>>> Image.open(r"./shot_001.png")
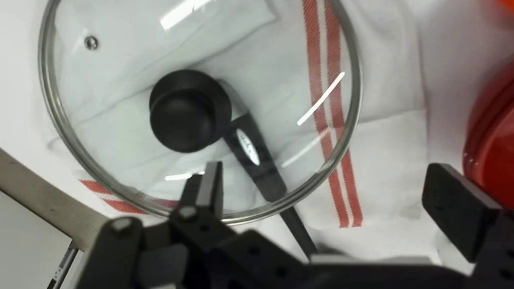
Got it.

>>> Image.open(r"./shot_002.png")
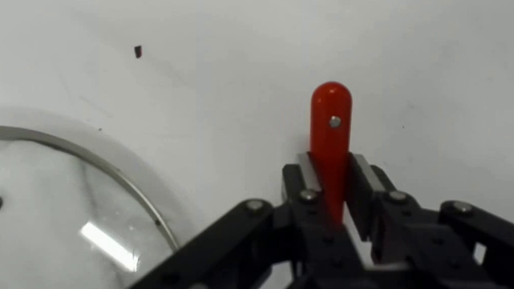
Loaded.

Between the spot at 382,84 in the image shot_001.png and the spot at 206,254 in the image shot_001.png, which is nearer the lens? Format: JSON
{"result": "spot at 206,254 in the image shot_001.png"}

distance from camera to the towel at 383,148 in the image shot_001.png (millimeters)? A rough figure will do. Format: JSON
{"result_mm": 325}

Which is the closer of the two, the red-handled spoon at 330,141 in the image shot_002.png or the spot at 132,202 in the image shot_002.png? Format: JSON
{"result": "red-handled spoon at 330,141 in the image shot_002.png"}

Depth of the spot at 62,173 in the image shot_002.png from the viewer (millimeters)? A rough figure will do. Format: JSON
{"result_mm": 191}

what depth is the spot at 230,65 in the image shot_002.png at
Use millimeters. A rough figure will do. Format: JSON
{"result_mm": 209}

